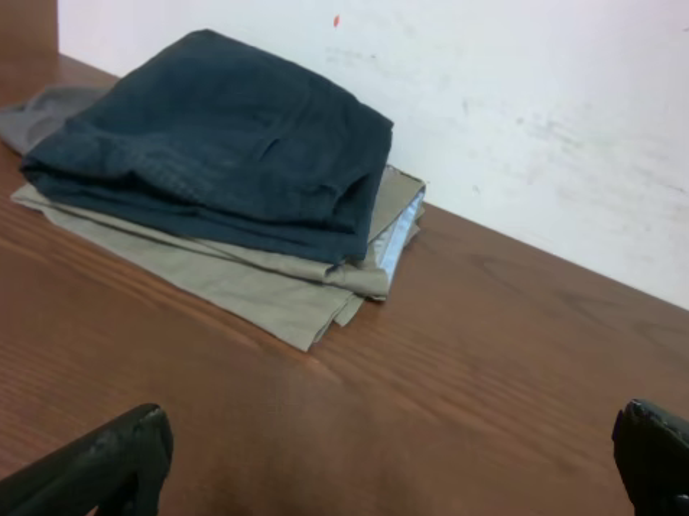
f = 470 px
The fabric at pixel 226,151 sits 38 centimetres from the gripper's fingertips.
